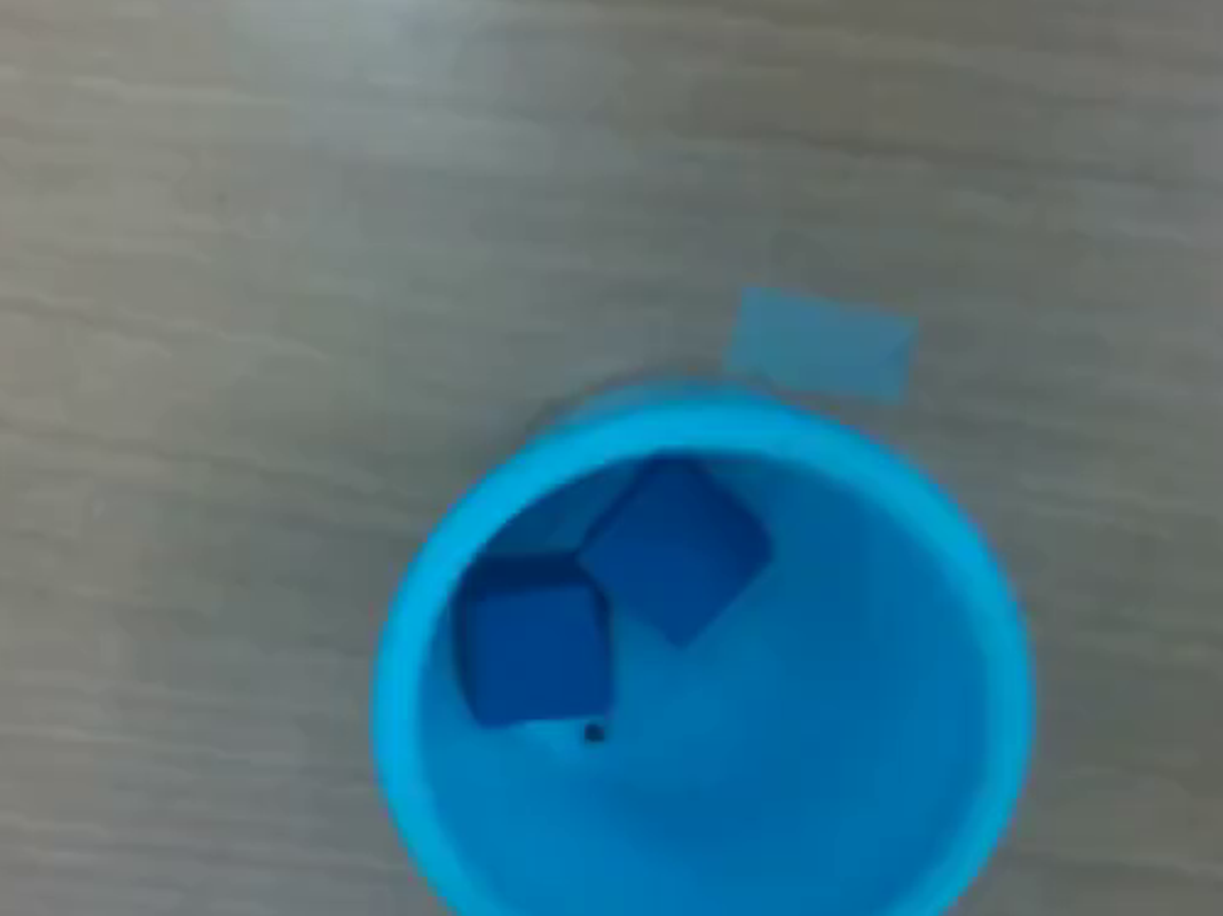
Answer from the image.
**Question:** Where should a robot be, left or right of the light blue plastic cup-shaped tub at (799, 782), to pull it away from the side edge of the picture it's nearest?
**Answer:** Left

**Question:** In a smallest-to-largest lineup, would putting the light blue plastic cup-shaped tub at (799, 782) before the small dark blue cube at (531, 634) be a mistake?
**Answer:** Yes

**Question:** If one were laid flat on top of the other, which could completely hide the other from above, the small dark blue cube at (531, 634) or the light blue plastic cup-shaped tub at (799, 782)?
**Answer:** The light blue plastic cup-shaped tub

